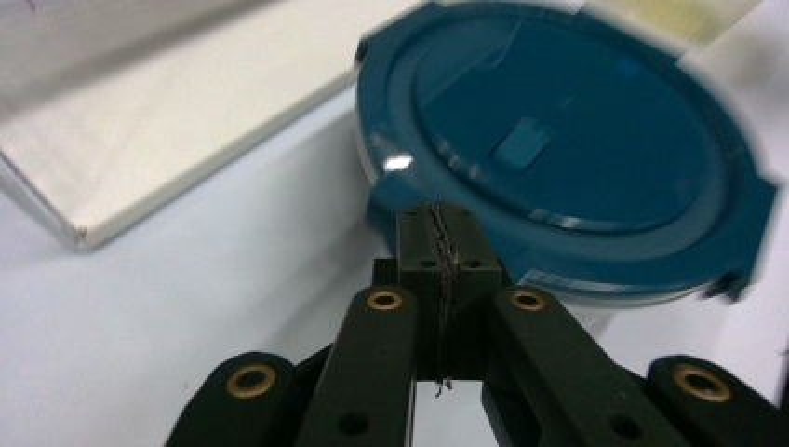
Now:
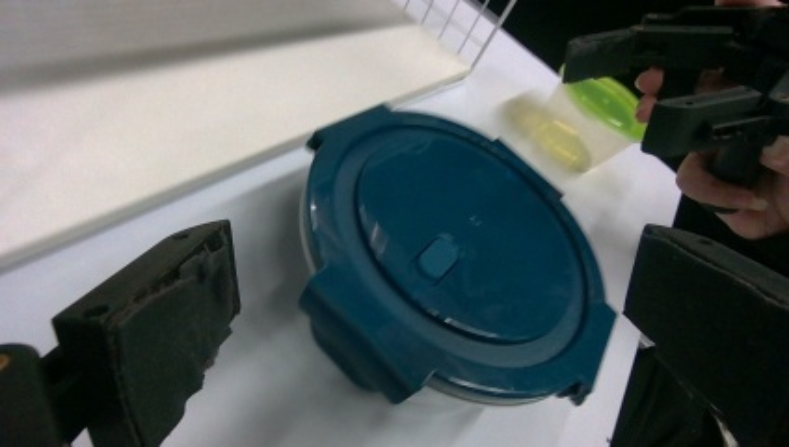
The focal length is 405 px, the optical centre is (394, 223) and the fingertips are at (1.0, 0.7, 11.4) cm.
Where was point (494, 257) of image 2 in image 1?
[594, 138]
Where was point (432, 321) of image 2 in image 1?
[524, 218]
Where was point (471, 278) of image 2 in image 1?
[567, 164]
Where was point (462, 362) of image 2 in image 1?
[570, 260]
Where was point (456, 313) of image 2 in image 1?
[553, 206]
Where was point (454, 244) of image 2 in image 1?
[539, 129]
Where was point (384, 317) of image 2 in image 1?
[465, 220]
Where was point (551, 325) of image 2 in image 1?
[684, 207]
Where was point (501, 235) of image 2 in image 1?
[600, 112]
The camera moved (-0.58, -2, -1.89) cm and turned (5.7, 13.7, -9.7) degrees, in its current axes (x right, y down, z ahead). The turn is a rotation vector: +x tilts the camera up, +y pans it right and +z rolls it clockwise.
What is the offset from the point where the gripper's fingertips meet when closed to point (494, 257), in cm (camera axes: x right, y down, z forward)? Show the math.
Same point in image 1: (594, 138)
Lens distortion: small
Corrected for the turn = (594, 138) rotated by (-5.7, -13.7, 9.7) degrees = (490, 208)
Parallax in y = 208 − 257 = -49 px
Pixels from centre = 208 − 223 = -15 px
Depth = (focal length × move down − pixels from centre × move ahead) ÷ parallax = (405 × (-2) − (-15) × (-1.89)) ÷ (-49) = (-810 − 28.35) ÷ (-49) = -838.35 ÷ (-49) = 17.1 cm
Right of the camera = (x − centre x) × depth ÷ focal length = (494 − 394) × 17.1 ÷ 405 = 4.2 cm
Down from the camera = (y − centre y) × depth ÷ focal length = (257 − 223) × 17.1 ÷ 405 = 1.4 cm
From the fingertips = (right, down, depth) − fingertips = (4.2, 1.4, 17.1) − (1.0, 0.7, 11.4) = (3.2, 0.7, 5.7) cm
Between the fingers? no
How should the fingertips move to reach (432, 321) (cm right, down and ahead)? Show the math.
Same point in image 1: (524, 218)
Lens distortion: small
Corrected for the turn = (524, 218) rotated by (-5.7, -13.7, 9.7) degrees = (420, 271)
Parallax in y = 271 − 321 = -50 px
Pixels from centre = 271 − 223 = 48 px
Depth = (focal length × move down − pixels from centre × move ahead) ÷ parallax = (405 × (-2) − 48 × (-1.89)) ÷ (-50) = (-810 − (-90.72)) ÷ (-50) = -719.28 ÷ (-50) = 14.4 cm
Right of the camera = (x − centre x) × depth ÷ focal length = (432 − 394) × 14.4 ÷ 405 = 1.4 cm
Down from the camera = (y − centre y) × depth ÷ focal length = (321 − 223) × 14.4 ÷ 405 = 3.5 cm
From the fingertips = (right, down, depth) − fingertips = (1.4, 3.5, 14.4) − (1.0, 0.7, 11.4) = (0.4, 2.8, 3.0) cm
Between the fingers? no
